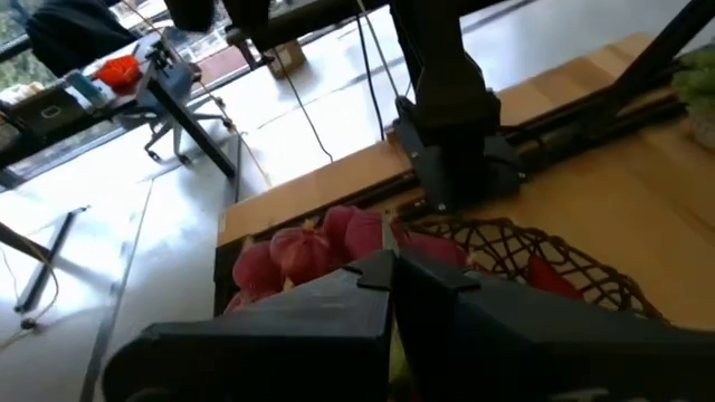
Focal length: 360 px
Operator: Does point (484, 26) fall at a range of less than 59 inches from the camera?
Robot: no
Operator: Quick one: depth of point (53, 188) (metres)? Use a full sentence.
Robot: The range from the camera to point (53, 188) is 2.929 metres.
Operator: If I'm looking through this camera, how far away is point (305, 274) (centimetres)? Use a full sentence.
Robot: The estimated depth of point (305, 274) from the camera is 28.3 centimetres.
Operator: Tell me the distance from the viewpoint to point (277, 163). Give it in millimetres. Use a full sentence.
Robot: From the lens, point (277, 163) is about 2146 millimetres away.
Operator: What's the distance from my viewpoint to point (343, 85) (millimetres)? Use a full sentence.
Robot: Along the camera's viewing axis, point (343, 85) is 2492 millimetres out.
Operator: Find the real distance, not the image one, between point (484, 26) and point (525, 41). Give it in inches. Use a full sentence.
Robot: Point (484, 26) and point (525, 41) sit about 14.8 inches from each other.
